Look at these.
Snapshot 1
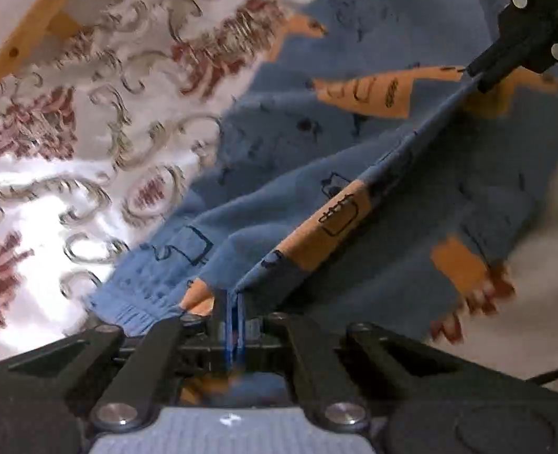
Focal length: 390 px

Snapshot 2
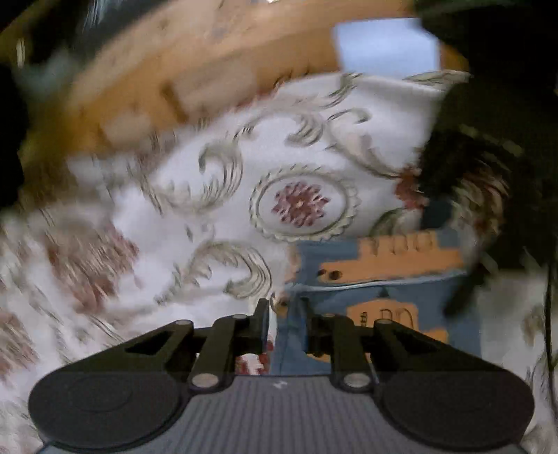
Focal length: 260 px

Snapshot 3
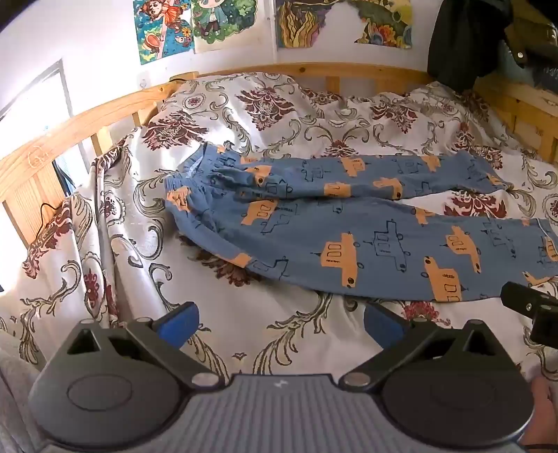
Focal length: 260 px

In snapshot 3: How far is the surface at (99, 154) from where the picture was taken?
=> approx. 42.8 cm
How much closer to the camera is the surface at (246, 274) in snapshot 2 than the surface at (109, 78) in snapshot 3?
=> 56.8 cm
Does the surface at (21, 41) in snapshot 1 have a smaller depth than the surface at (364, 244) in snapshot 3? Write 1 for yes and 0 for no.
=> 0
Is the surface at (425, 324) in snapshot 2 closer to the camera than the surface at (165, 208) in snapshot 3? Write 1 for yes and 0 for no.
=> 1
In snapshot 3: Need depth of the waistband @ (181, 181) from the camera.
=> approx. 34.0 cm
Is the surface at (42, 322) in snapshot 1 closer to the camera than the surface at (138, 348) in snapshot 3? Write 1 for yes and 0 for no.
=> 0
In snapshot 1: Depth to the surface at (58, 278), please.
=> approx. 26.1 cm
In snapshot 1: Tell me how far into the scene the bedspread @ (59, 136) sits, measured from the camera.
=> approx. 43.7 cm
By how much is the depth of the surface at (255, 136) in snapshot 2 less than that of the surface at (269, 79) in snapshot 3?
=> 50.2 cm
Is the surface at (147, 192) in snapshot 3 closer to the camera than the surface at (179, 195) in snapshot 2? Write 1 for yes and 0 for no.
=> 0
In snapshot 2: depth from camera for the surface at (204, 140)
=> approx. 20.2 cm
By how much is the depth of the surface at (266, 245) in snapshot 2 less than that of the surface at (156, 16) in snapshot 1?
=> 25.9 cm
